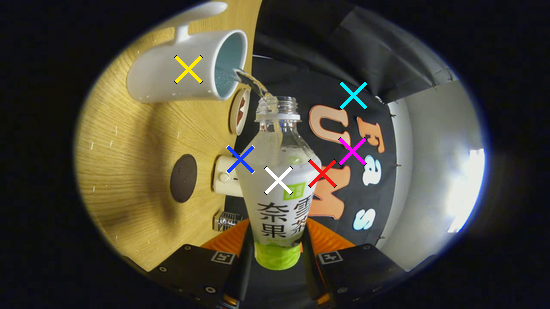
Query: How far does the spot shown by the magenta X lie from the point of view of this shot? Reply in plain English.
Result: Its depth is about 0.842 meters.
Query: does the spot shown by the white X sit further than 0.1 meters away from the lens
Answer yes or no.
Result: no
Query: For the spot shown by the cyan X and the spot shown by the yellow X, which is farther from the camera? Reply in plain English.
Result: That's the spot shown by the cyan X.
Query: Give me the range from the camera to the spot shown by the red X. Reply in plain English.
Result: The camera is 0.742 meters from the spot shown by the red X.
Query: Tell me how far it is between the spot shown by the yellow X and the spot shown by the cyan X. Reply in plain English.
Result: Estimated: 1.284 meters.
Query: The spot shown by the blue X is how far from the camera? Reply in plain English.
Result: It's roughly 0.084 meters from the lens.
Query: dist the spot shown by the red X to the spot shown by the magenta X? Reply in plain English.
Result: About 0.304 meters.
